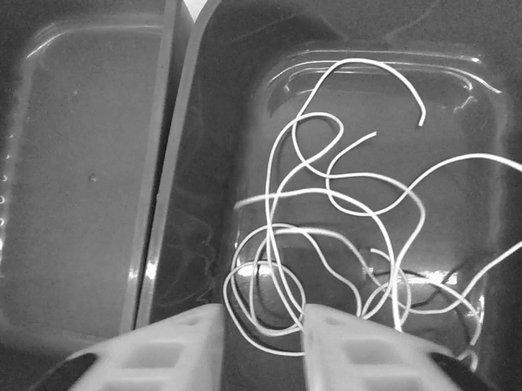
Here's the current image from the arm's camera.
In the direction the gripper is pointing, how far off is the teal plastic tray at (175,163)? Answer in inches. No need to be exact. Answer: 2
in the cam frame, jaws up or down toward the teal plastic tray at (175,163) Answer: up
